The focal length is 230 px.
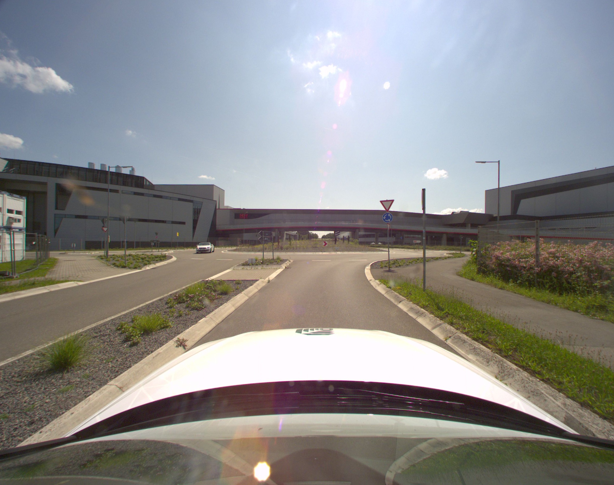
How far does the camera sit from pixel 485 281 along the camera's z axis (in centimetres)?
816

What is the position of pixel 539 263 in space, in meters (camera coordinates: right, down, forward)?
(6.98, 0.68, 7.02)

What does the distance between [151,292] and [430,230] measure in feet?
228

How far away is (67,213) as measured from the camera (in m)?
46.8

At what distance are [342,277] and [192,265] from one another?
10.4m

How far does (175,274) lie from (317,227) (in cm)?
6180

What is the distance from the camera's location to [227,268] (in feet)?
42.9

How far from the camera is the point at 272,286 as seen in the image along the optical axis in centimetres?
766

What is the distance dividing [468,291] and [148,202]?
216 feet

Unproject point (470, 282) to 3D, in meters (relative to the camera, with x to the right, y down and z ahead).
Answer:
(5.62, 1.44, 8.09)

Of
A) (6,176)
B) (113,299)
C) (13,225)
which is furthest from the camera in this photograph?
(6,176)

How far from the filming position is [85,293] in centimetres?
718

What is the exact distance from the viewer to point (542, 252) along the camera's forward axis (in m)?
7.03

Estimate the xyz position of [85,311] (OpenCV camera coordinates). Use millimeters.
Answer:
(-5152, 1574, 5247)

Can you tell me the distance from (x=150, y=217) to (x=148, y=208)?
230 cm

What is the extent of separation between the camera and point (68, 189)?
49.0 metres

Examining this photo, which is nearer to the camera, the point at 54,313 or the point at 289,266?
the point at 54,313

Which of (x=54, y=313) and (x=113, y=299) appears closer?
(x=54, y=313)

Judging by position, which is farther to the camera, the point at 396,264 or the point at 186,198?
the point at 186,198

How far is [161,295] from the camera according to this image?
6.02 m

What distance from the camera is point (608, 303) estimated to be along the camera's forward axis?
4791mm

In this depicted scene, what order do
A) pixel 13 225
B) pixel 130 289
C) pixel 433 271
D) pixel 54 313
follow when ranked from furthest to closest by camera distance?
pixel 13 225, pixel 433 271, pixel 130 289, pixel 54 313

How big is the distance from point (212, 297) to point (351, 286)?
13.9 ft
